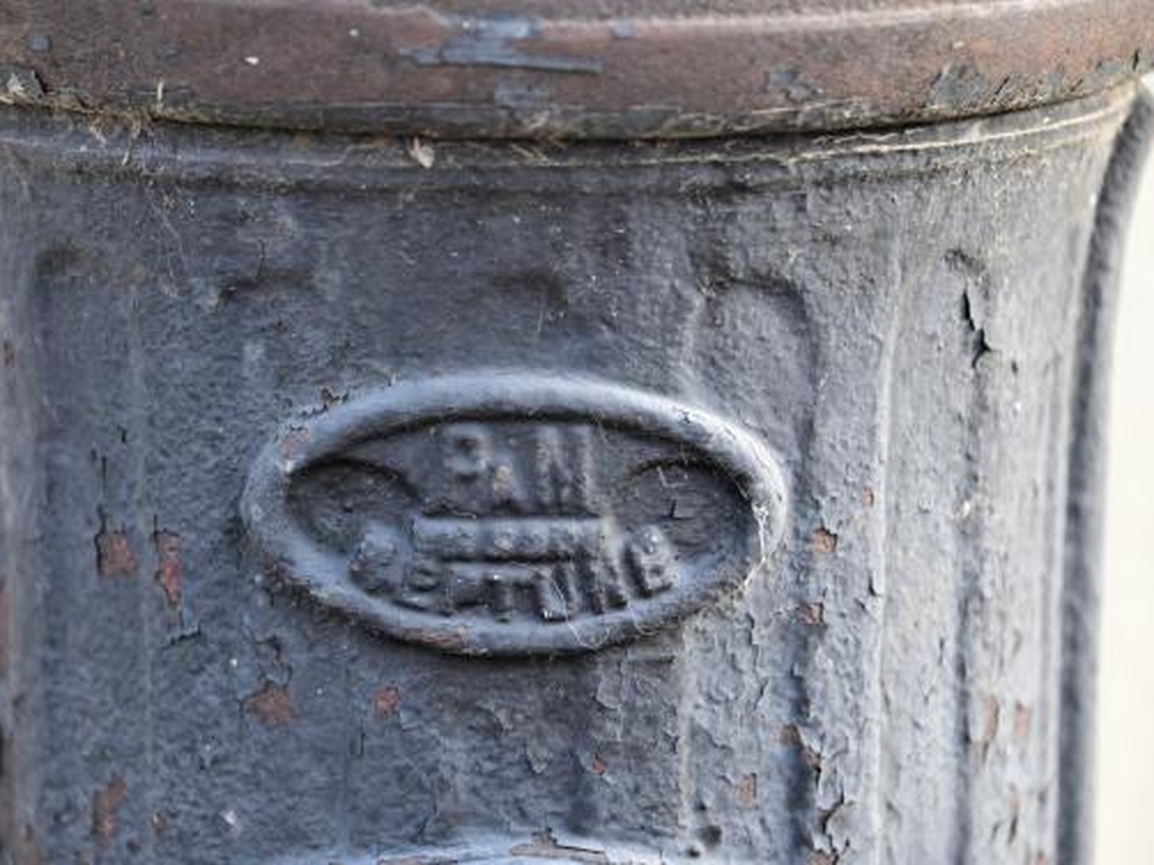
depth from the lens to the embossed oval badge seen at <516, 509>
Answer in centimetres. Somewhere near 69.3 cm.
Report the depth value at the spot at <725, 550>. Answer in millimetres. Close to 702 mm.
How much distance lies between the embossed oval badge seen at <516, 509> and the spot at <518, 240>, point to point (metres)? 0.055 m
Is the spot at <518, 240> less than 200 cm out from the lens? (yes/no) Yes.
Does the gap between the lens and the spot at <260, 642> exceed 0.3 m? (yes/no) Yes.
